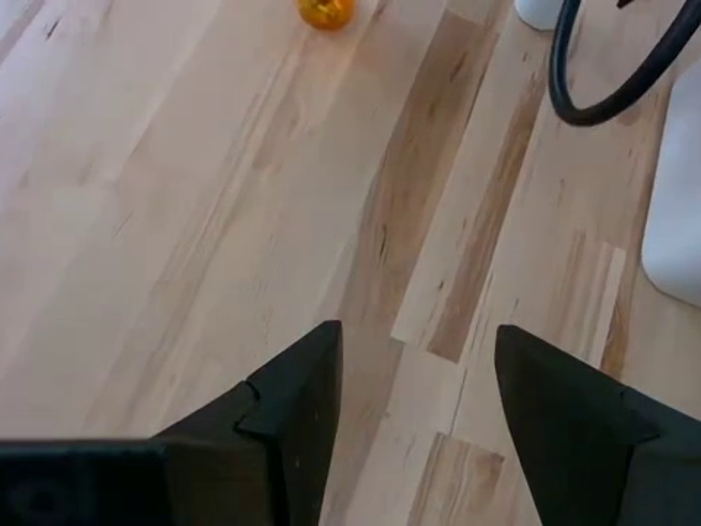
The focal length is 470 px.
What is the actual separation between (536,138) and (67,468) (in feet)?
1.10

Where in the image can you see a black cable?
[621, 101]

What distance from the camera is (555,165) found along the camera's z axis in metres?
0.32

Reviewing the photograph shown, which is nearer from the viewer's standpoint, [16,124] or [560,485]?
[560,485]

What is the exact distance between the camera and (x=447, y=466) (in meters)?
0.26

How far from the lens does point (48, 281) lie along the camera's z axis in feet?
0.86

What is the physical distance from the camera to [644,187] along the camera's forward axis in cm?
31.9

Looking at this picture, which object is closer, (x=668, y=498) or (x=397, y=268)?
(x=668, y=498)

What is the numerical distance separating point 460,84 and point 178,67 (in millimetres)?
183

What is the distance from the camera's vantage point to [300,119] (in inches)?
11.87

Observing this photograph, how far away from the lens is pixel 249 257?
278 millimetres

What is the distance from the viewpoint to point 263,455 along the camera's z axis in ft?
0.20

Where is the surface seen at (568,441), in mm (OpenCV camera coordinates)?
(33, 27, 69)

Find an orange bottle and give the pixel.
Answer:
[326,12]

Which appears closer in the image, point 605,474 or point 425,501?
point 605,474

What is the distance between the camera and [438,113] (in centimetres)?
31.4

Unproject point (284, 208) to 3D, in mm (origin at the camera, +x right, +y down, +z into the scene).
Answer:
(-39, -33, 287)

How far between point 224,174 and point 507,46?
219 mm

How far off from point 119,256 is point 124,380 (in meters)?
0.07
